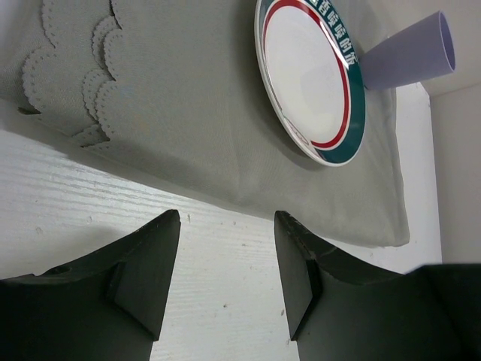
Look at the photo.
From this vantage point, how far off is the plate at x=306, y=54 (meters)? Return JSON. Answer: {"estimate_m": 0.317}
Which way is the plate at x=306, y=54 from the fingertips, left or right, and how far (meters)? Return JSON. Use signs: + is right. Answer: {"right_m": 0.076}
